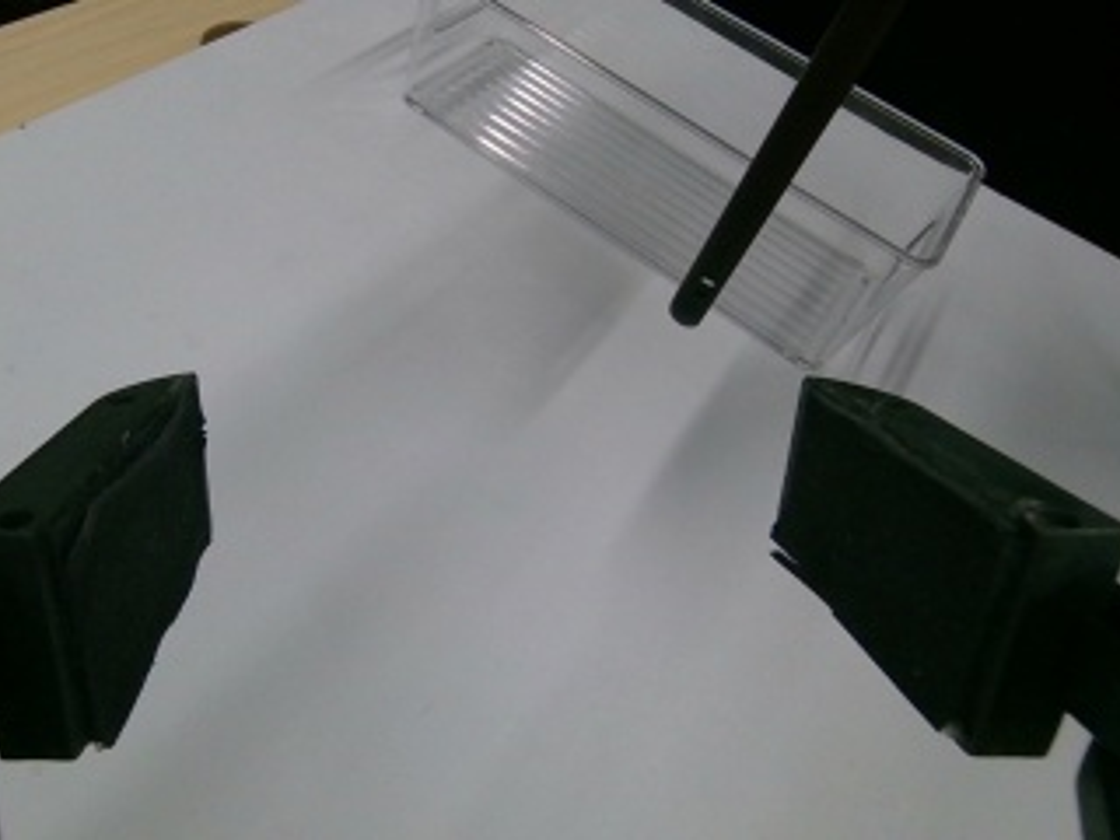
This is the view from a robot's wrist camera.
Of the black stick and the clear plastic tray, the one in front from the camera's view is the black stick.
